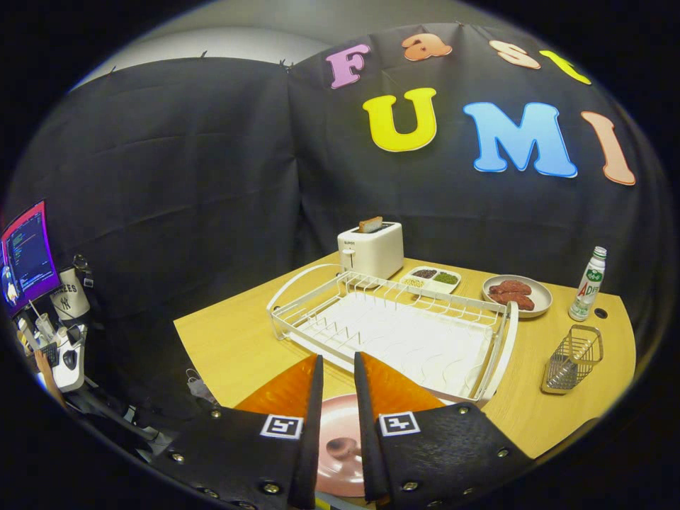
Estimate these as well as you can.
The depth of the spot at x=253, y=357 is 15 inches.
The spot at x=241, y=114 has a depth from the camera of 33 inches.
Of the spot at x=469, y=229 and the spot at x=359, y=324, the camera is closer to the spot at x=359, y=324.
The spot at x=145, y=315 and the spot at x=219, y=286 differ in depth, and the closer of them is the spot at x=145, y=315.
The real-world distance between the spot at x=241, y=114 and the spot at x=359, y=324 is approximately 45 inches.
